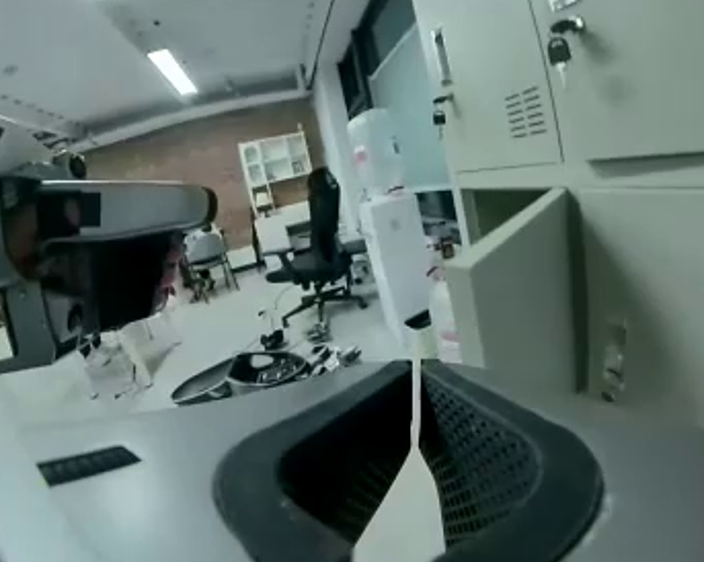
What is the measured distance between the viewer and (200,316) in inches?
131.11

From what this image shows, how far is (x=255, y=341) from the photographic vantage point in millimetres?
2434

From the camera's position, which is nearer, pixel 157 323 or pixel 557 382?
pixel 557 382

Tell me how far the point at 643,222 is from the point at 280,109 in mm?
4979

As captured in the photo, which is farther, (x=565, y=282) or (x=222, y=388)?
(x=222, y=388)

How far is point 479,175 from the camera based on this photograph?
47.1cm

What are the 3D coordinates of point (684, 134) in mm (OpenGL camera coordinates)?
(262, 105, -142)

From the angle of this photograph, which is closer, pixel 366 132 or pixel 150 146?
pixel 366 132

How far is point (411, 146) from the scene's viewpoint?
2.386 metres

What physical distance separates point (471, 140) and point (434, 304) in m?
1.043

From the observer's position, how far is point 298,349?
212.9 cm

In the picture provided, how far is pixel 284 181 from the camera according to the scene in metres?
4.585

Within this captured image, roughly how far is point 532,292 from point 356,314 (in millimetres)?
2208

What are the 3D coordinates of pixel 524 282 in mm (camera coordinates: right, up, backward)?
(134, -5, -223)

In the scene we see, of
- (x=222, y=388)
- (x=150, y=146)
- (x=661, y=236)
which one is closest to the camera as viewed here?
(x=661, y=236)

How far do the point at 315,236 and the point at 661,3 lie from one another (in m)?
2.160

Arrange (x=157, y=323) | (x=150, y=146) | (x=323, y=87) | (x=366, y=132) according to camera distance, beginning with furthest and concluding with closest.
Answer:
(x=150, y=146) > (x=323, y=87) > (x=157, y=323) > (x=366, y=132)

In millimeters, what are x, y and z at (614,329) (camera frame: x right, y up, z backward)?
(298, -72, -290)

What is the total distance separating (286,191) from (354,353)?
348.0 cm

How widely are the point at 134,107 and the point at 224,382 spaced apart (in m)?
4.405

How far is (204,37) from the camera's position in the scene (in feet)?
8.514

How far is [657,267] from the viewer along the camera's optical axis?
0.710 feet

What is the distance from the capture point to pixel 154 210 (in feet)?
0.511
